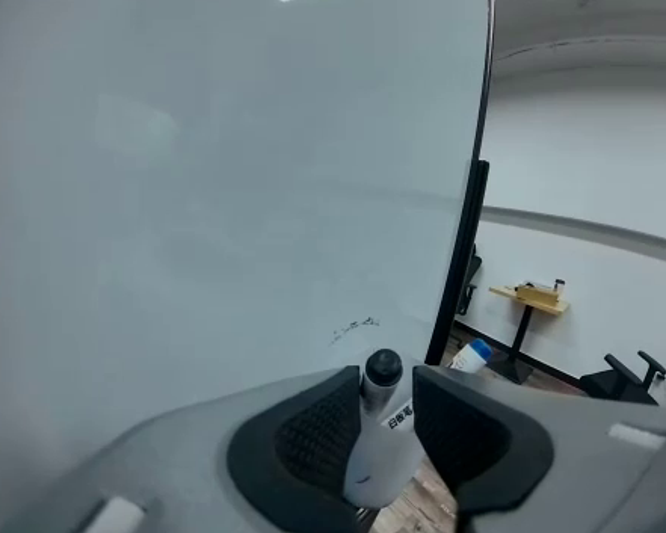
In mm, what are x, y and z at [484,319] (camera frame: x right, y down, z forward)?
(1699, 636, 2204)

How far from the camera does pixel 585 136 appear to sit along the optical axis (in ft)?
3.582

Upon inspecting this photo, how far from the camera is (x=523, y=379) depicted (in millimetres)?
1484

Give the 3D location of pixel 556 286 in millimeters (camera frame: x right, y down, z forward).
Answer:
(1884, 194, 1364)

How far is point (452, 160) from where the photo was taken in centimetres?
20.2

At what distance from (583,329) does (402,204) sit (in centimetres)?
249.8

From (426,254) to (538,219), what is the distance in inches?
94.78

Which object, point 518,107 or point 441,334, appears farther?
point 518,107

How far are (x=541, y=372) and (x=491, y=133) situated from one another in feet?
8.943

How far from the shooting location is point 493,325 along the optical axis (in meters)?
2.097

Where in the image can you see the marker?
(382, 375)

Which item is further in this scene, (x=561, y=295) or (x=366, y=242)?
(x=561, y=295)

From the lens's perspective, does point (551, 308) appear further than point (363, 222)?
Yes

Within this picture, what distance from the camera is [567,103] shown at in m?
1.163

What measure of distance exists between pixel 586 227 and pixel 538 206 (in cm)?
51.8

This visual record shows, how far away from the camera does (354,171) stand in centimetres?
13.0

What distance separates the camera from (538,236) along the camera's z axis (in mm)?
1648

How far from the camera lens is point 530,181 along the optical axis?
165.3 cm
